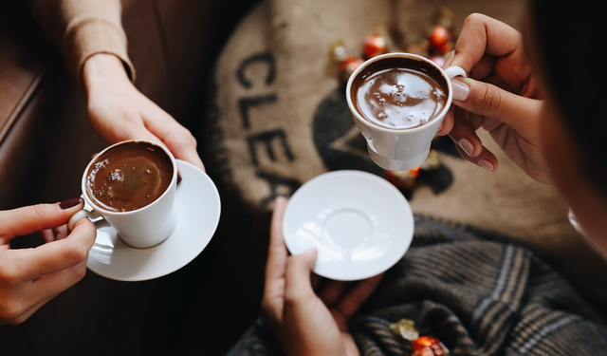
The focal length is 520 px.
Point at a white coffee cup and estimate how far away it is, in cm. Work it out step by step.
Location: (405, 139)
Endpoints: (383, 167), (427, 59)
Apparent size = √((427 − 383)² + (167 − 59)²) = 117 px
Physical size ≈ 7.4 cm
Distance from the camera = focal length × physical size / apparent size = 520 × 7.4 / 117 = 32.9 cm
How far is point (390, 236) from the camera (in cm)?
51.2
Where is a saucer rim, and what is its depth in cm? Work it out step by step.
Location: (377, 180)
Endpoints: (283, 216), (413, 224)
Apparent size = √((413 − 283)² + (224 − 216)²) = 130 px
Physical size ≈ 13.0 cm
Distance from the camera = focal length × physical size / apparent size = 520 × 13.0 / 130 = 52.0 cm
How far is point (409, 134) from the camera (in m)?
0.312
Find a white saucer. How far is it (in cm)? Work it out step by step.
Location: (174, 246)
Endpoints: (103, 276), (218, 195)
Apparent size = √((218 − 103)² + (276 − 195)²) = 141 px
Physical size ≈ 10.3 cm
Distance from the camera = focal length × physical size / apparent size = 520 × 10.3 / 141 = 38.0 cm
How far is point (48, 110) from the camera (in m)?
0.447
